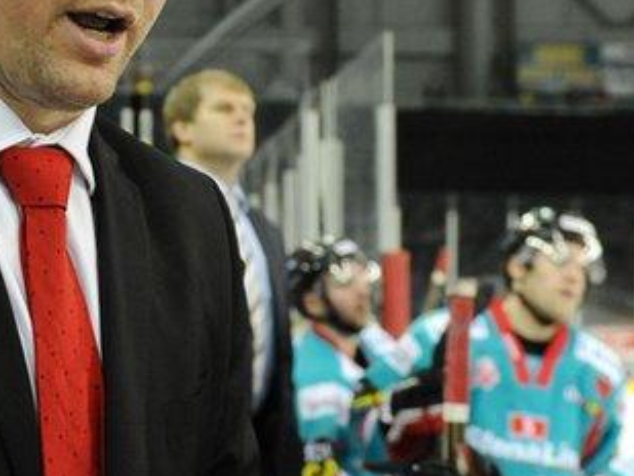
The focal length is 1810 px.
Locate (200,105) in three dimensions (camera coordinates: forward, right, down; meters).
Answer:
(3.45, -0.22, -0.25)

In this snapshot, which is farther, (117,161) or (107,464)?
(117,161)

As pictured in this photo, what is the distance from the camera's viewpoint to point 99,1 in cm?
113

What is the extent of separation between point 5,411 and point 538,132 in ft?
37.9

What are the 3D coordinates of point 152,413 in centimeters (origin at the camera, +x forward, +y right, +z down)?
(115, -10, 11)

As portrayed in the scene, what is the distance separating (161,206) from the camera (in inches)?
50.0

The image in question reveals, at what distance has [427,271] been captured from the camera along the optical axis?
12.4m

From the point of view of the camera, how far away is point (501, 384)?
452 centimetres

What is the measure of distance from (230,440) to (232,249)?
15 centimetres

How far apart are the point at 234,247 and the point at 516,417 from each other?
10.6 feet

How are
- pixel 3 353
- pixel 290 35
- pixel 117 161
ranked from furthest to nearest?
pixel 290 35 → pixel 117 161 → pixel 3 353

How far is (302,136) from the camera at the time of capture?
7924 millimetres

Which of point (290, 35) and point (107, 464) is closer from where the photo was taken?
point (107, 464)

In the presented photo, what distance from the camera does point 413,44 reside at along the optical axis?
1778 cm

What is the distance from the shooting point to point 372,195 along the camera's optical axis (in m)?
7.40

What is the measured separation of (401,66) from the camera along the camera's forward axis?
1783 centimetres

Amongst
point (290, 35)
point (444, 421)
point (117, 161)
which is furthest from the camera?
point (290, 35)

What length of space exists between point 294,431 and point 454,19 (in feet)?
48.1

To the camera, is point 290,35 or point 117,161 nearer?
point 117,161

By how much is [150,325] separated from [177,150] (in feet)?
8.12

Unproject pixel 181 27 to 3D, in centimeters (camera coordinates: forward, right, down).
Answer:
(1706, -128, -199)

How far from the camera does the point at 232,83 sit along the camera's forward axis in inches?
137

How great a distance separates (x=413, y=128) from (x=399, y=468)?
8759 millimetres
